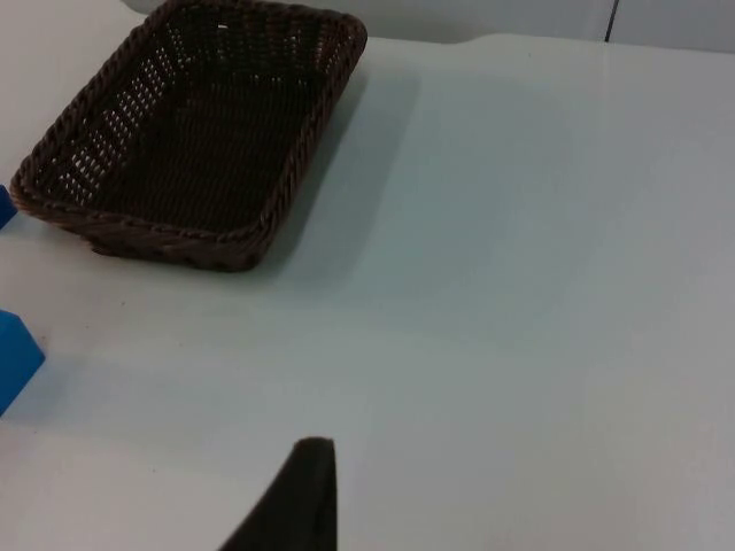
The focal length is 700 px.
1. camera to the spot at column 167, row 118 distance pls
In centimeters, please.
It's 62.1 cm away.
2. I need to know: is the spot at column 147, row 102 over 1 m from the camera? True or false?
false
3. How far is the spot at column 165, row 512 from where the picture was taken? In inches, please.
I'd estimate 15.9 in.
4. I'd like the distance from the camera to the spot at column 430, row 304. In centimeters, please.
49.6 cm.
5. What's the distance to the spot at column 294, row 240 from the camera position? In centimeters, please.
Approximately 54.1 cm.
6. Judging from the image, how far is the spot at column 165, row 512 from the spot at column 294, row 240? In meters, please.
That's roughly 0.225 m.
